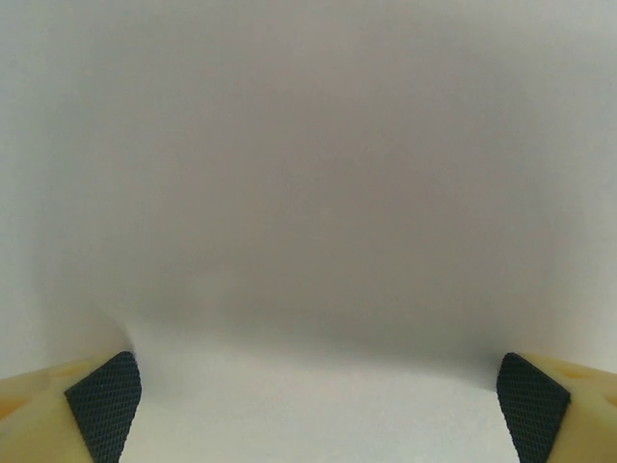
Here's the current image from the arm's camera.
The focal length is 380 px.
In camera coordinates, the surface at (367,313) has a depth of 8.9 cm.
In camera coordinates, the surface at (117,358) has a depth of 8.5 cm.
In camera coordinates, the surface at (392,197) has a depth of 8.3 cm.
